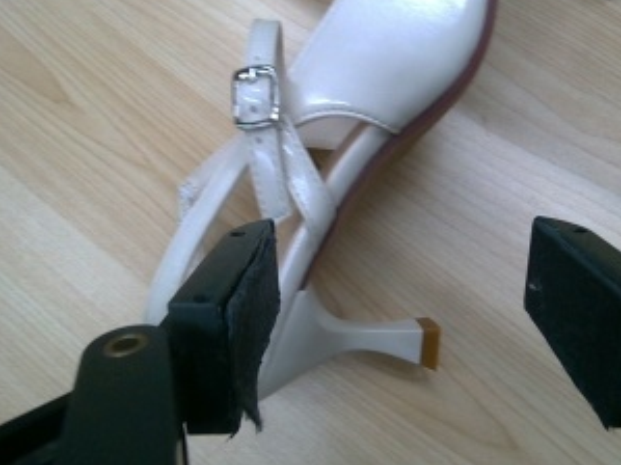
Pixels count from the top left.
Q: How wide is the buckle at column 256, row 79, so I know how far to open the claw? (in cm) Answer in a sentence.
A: The true width of the buckle at column 256, row 79 is 1.2 centimetres.
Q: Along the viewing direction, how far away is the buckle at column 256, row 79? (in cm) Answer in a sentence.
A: From where the picture was taken, the buckle at column 256, row 79 is about 12.0 centimetres away.
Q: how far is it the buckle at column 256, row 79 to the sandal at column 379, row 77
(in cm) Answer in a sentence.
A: The estimated distance from the sandal at column 379, row 77 to the buckle at column 256, row 79 is 3.4 centimetres.
